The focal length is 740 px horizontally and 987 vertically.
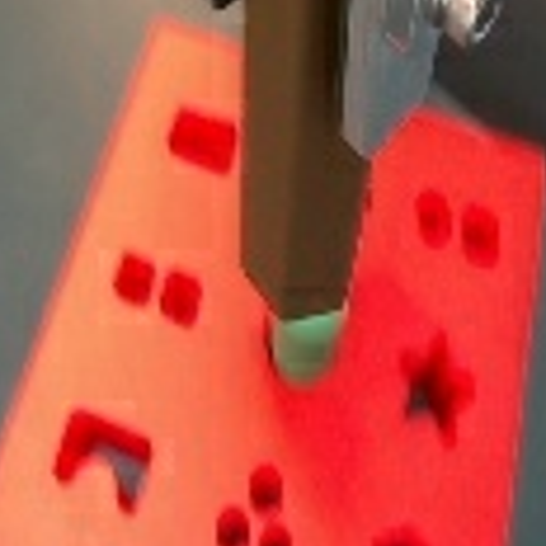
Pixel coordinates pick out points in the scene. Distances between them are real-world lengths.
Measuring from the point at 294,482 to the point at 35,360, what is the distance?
132 millimetres

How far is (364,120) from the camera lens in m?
0.132

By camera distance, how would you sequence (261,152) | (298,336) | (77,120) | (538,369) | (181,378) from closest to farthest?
(261,152) < (298,336) < (181,378) < (538,369) < (77,120)

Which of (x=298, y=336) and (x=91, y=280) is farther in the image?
(x=91, y=280)

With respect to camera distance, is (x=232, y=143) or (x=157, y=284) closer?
(x=157, y=284)

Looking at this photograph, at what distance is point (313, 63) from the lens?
0.450 feet

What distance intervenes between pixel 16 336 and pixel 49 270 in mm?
33

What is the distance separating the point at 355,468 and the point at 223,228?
0.112 m

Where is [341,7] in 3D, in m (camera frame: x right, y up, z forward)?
(0.012, 0.036, 0.128)

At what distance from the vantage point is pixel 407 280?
0.377 meters

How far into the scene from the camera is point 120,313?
1.205ft

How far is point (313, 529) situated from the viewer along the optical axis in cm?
33.9

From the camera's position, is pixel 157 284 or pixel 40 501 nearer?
pixel 40 501

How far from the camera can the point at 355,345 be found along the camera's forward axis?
0.365 meters

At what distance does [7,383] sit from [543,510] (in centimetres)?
29.1

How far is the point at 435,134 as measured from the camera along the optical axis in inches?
15.86

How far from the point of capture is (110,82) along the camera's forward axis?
0.468m

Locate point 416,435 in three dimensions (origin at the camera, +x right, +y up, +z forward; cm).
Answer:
(6.8, -5.7, 35.3)

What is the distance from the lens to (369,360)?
14.29 inches

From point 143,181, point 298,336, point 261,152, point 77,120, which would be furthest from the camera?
point 77,120

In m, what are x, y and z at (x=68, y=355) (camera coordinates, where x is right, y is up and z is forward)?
(-0.099, -0.029, 0.360)

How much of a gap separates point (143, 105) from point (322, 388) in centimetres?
15.4

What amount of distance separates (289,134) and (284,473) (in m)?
0.215
